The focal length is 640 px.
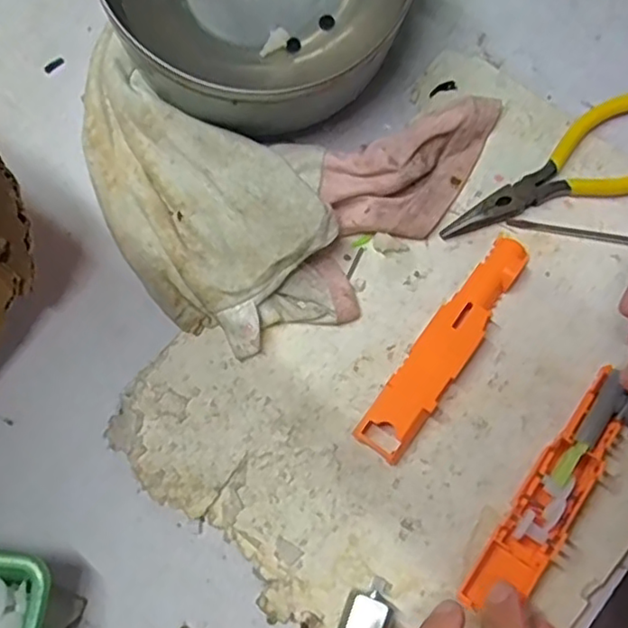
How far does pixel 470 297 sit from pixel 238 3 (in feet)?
0.594

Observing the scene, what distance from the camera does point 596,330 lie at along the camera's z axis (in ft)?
0.970

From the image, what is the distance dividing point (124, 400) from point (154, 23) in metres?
0.175

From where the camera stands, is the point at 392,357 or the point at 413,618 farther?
the point at 392,357

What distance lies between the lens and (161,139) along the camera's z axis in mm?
304

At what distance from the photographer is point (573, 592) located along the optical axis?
0.850ft

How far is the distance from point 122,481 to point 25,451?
48 millimetres

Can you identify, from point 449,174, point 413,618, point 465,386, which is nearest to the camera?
point 413,618

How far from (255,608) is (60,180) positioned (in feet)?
0.752

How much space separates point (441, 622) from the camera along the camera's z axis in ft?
0.737

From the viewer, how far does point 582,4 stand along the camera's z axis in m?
0.347

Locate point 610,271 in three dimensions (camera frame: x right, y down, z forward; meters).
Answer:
(0.141, -0.020, 0.305)

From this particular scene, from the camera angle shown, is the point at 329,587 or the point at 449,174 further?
the point at 449,174

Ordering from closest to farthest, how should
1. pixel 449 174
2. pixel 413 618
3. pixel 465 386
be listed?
pixel 413 618, pixel 465 386, pixel 449 174

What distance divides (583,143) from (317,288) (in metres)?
0.154

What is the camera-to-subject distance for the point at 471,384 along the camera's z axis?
291 mm

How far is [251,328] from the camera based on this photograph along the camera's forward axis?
294 mm

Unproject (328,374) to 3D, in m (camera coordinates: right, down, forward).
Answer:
(0.007, 0.028, 0.295)

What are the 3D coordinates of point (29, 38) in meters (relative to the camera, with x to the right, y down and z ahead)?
(-0.156, -0.151, 0.353)

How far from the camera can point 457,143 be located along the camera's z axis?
32.1cm

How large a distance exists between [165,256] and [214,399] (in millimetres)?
71

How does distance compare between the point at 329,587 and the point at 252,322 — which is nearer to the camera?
the point at 329,587

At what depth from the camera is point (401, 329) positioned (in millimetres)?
299
